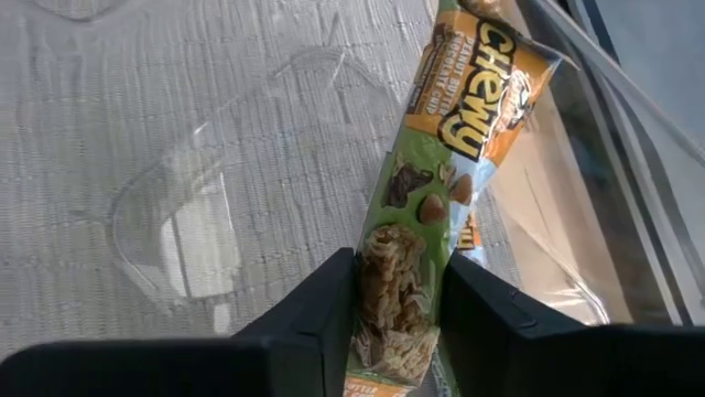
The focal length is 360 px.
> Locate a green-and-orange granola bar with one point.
(424, 210)
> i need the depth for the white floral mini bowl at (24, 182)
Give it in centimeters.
Not in frame
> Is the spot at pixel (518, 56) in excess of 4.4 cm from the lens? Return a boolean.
True
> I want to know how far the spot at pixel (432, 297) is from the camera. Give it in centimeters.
8.8 cm
